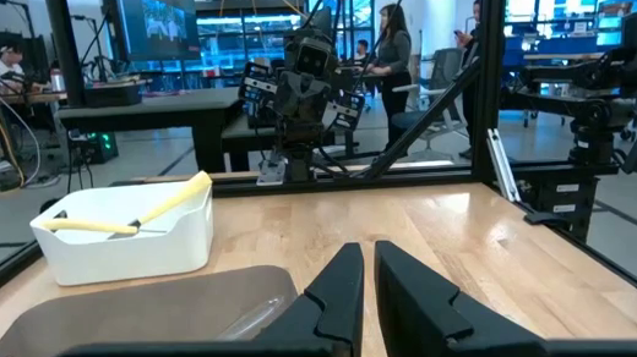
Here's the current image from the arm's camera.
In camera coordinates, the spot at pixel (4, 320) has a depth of 41.1 cm.
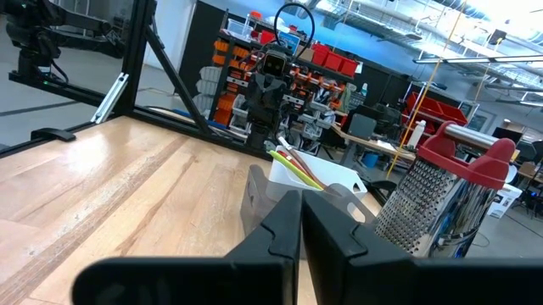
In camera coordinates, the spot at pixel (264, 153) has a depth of 76.8 cm.
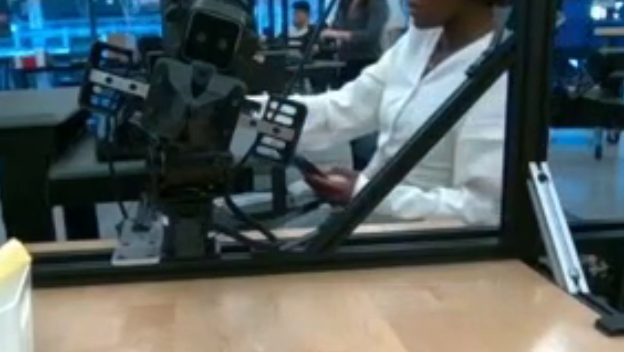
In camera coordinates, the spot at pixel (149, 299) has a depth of 67.4 cm.
